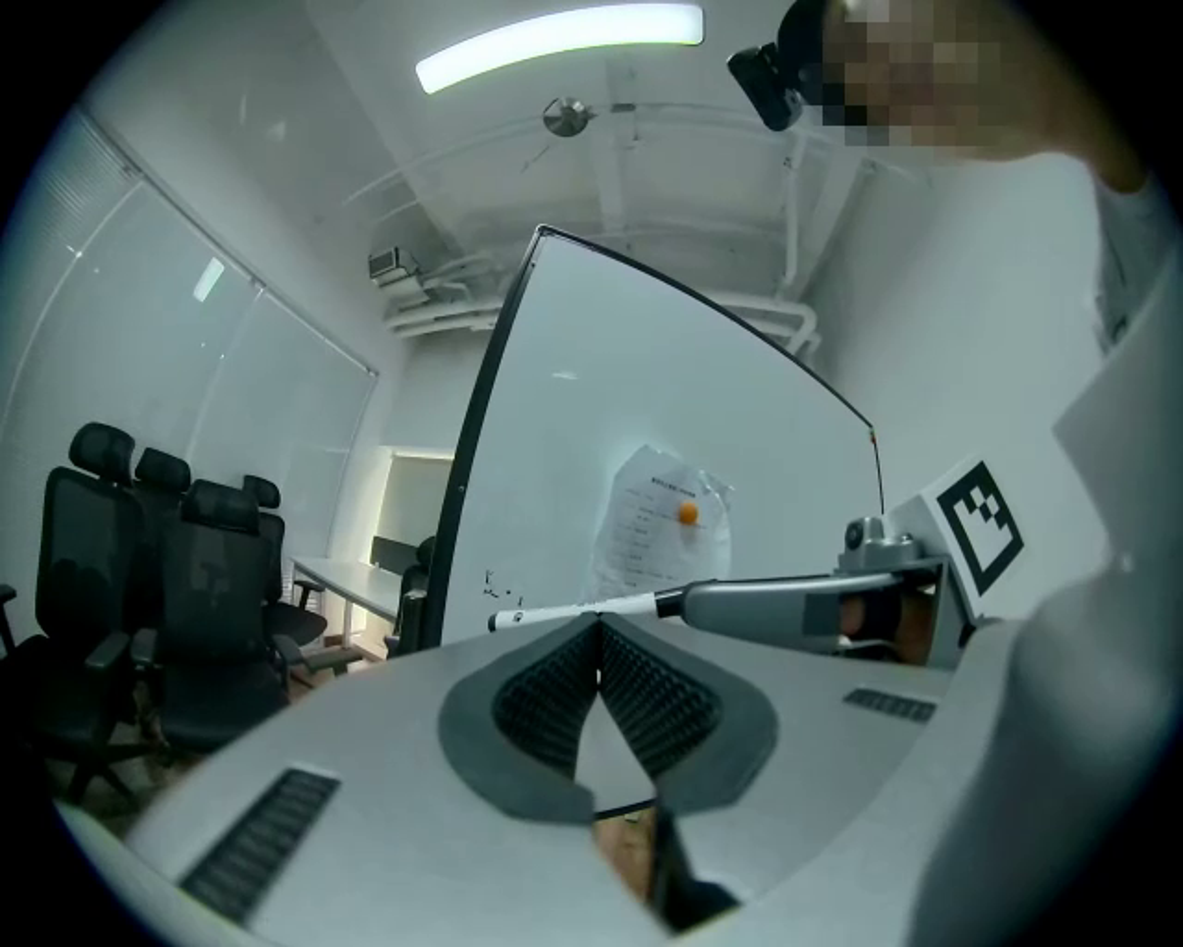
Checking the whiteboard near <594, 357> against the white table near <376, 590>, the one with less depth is the whiteboard.
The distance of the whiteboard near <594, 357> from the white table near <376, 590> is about 187.4 centimeters.
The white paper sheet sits 33.3 centimeters from the camera.
